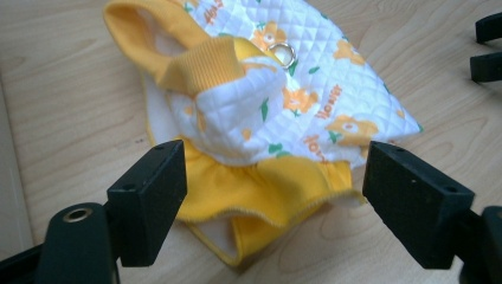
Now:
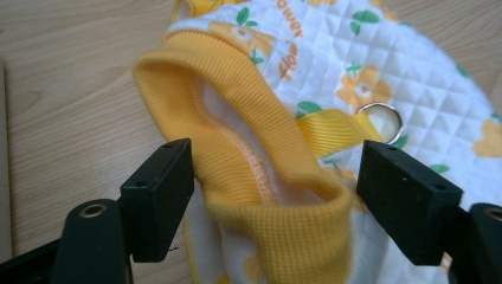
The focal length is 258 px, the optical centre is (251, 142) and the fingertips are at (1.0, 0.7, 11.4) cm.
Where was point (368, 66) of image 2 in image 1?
[270, 22]
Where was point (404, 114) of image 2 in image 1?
[295, 47]
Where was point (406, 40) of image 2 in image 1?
[289, 1]
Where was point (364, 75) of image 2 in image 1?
[268, 28]
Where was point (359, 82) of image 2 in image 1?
[265, 33]
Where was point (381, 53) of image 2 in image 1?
[276, 12]
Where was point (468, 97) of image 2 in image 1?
[328, 29]
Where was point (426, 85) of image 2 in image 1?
[305, 27]
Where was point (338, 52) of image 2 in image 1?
[249, 16]
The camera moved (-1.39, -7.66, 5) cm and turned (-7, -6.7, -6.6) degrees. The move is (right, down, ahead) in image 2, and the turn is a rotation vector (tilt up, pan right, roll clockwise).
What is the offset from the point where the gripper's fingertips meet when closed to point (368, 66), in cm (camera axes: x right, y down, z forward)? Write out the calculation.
In image 1: (270, 22)
Lens distortion: small
Corrected for the turn = (270, 22) rotated by (7, 6.7, 6.6) degrees = (320, -17)
Shift in y = -17 - 66 = -83 px
Pixels from centre = -17 - 142 = -159 px
Depth = (focal length * move down - pixels from centre * move ahead) / shift = (258 * (-7.66) - (-159) * 5) / (-83) = (-1976.28 - (-795)) / (-83) = -1181.28 / (-83) = 14.2 cm
Right of the camera = (x - centre x) * depth / focal length = (368 - 251) * 14.2 / 258 = 6.4 cm
Down from the camera = (y - centre y) * depth / focal length = (66 - 142) * 14.2 / 258 = -4.2 cm
Offset = (right, down, depth) - fingertips = (6.4, -4.2, 14.2) - (1.0, 0.7, 11.4) = (5.4, -4.9, 2.8) cm
Would the fingertips close on that exact spot? no
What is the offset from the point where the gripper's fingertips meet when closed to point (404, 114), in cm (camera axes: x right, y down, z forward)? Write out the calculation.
In image 1: (295, 47)
Lens distortion: small
Corrected for the turn = (295, 47) rotated by (7, 6.7, 6.6) degrees = (344, 14)
Shift in y = 14 - 114 = -100 px
Pixels from centre = 14 - 142 = -128 px
Depth = (focal length * move down - pixels from centre * move ahead) / shift = (258 * (-7.66) - (-128) * 5) / (-100) = (-1976.28 - (-640)) / (-100) = -1336.28 / (-100) = 13.4 cm
Right of the camera = (x - centre x) * depth / focal length = (404 - 251) * 13.4 / 258 = 7.9 cm
Down from the camera = (y - centre y) * depth / focal length = (114 - 142) * 13.4 / 258 = -1.5 cm
Offset = (right, down, depth) - fingertips = (7.9, -1.5, 13.4) - (1.0, 0.7, 11.4) = (6.9, -2.2, 2.0) cm
Would the fingertips close on that exact spot? no
